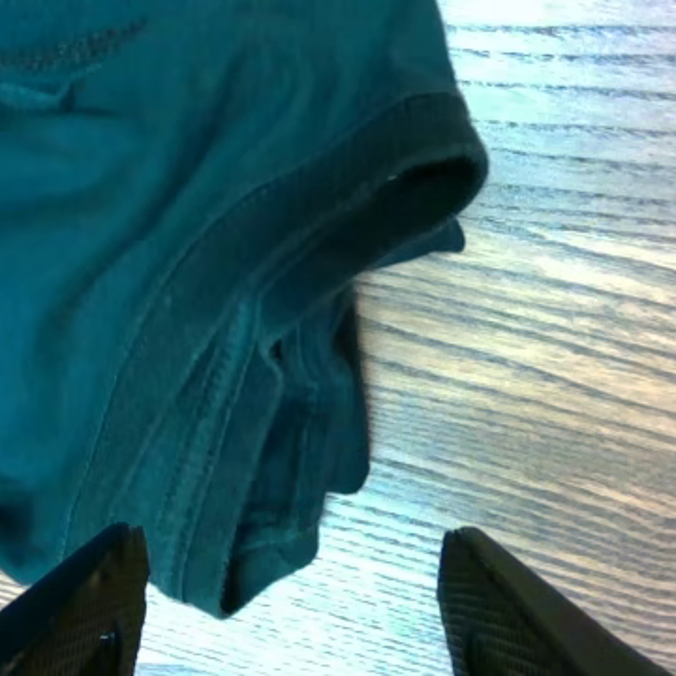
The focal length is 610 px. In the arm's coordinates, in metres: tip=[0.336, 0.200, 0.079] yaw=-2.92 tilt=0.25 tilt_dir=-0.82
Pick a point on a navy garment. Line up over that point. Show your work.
Navy garment: pixel (111, 179)
Where the gripper would land: (330, 397)
Offset right in the image: about -0.063 m
Offset up in the image: about 0.061 m
Image right, in the arm's axes = (cos(yaw), sin(yaw)) = (cos(-2.92), sin(-2.92)) = (-0.976, -0.220)
Image up, in the arm's axes = (-sin(yaw), cos(yaw)) = (0.220, -0.976)
Move = offset right * image right + offset up * image up = -0.063 * (-0.976, -0.220) + 0.061 * (0.220, -0.976) = (0.075, -0.046) m
New position = tip + move = (0.336, 0.200) + (0.075, -0.046) = (0.411, 0.154) m
Length of the move = sqrt(0.075^2 + (-0.046)^2) = 0.088 m
Lined up before moving (within 0.02 m)? 0.088 >= 0.02, so no
